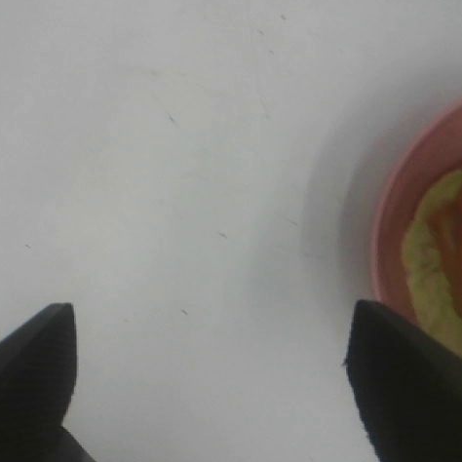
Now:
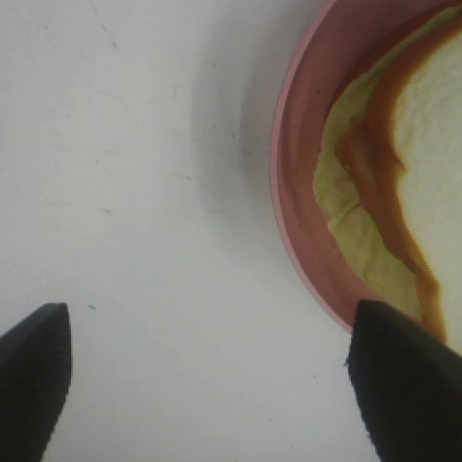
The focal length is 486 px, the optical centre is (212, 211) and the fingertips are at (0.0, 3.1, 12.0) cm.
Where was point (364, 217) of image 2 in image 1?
[439, 281]
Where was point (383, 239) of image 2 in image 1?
[453, 301]
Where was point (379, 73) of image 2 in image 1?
out of view
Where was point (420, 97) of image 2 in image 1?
out of view
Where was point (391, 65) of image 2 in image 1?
out of view
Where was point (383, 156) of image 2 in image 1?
out of view
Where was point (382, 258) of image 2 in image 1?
[449, 320]
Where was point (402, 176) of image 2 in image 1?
out of view
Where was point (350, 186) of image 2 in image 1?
[433, 250]
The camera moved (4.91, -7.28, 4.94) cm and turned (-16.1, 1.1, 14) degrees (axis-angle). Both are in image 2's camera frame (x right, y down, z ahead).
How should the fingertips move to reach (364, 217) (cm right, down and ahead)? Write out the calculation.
Match in image 1: (439, 281)
Lens distortion: small
Without the rotation = (439, 281) rotated by (16.1, -1.1, -14) degrees = (425, 88)
Parallax in y = 88 - 217 = -129 px
Pixels from centre = 88 - 211 = -123 px
Depth = (focal length * move down - pixels from centre * move ahead) / parallax = (486 * (-7.28) - (-123) * 4.94) / (-129) = (-3538.08 - (-607.62)) / (-129) = -2930.46 / (-129) = 22.7 cm
Right of the camera = (x - centre x) * depth / focal length = (364 - 212) * 22.7 / 486 = 7.1 cm
Down from the camera = (y - centre y) * depth / focal length = (217 - 211) * 22.7 / 486 = 0.3 cm
Offset = (right, down, depth) - fingertips = (7.1, 0.3, 22.7) - (0.0, 3.1, 12.0) = (7.1, -2.8, 10.7) cm
Is that point where the fingertips would close? no
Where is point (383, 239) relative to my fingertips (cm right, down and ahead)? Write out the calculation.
Match in image 1: (453, 301)
Lens distortion: small
Without the rotation = (453, 301) rotated by (16.1, -1.1, -14) degrees = (440, 105)
Parallax in y = 105 - 239 = -134 px
Pixels from centre = 105 - 211 = -106 px
Depth = (focal length * move down - pixels from centre * move ahead) / parallax = (486 * (-7.28) - (-106) * 4.94) / (-134) = (-3538.08 - (-523.64)) / (-134) = -3014.44 / (-134) = 22.5 cm
Right of the camera = (x - centre x) * depth / focal length = (383 - 212) * 22.5 / 486 = 7.9 cm
Down from the camera = (y - centre y) * depth / focal length = (239 - 211) * 22.5 / 486 = 1.3 cm
Offset = (right, down, depth) - fingertips = (7.9, 1.3, 22.5) - (0.0, 3.1, 12.0) = (7.9, -1.8, 10.5) cm
Is that point where the fingertips would close? no
